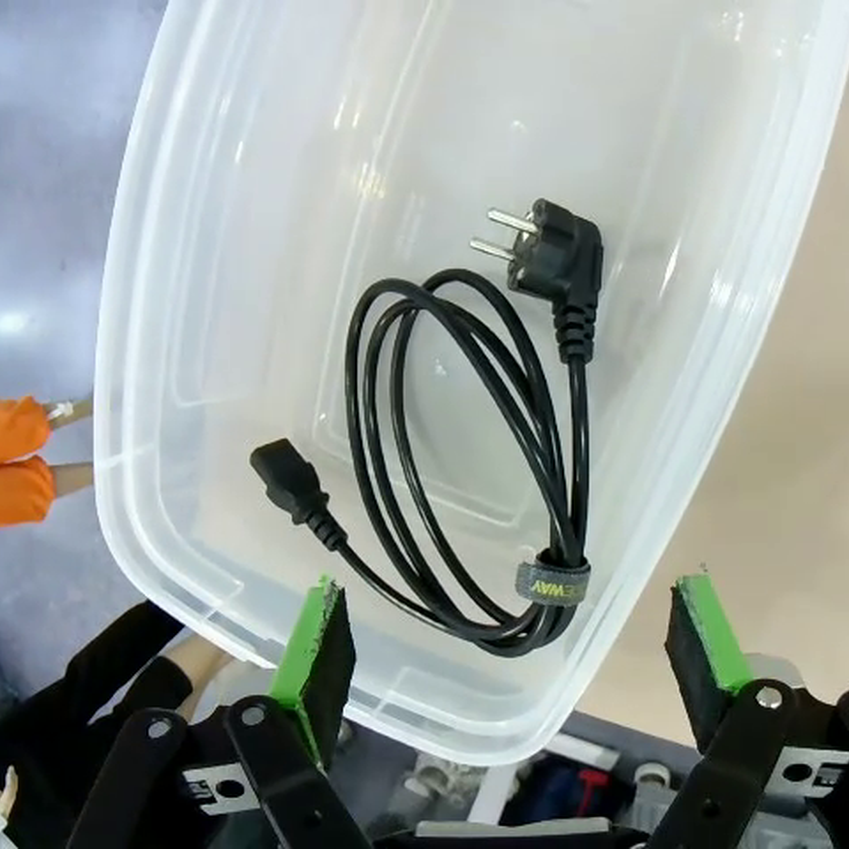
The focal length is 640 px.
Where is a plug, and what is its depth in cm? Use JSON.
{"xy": [554, 257], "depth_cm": 21.7}
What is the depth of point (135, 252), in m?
0.201
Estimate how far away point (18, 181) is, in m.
1.408
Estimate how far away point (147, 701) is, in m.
1.122
